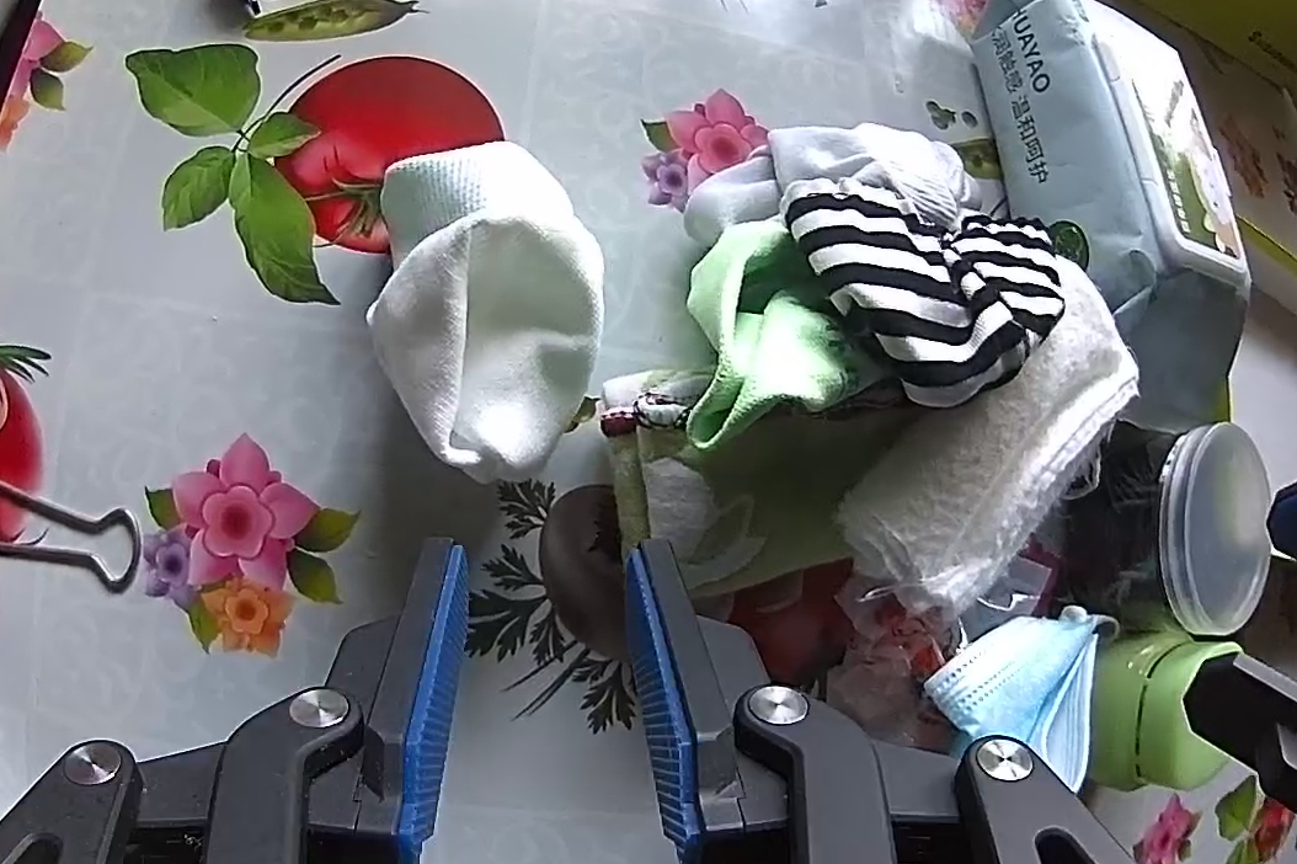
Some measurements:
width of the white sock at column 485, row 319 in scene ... 0.048 metres.
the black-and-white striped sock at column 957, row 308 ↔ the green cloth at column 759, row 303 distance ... 0.047 metres.
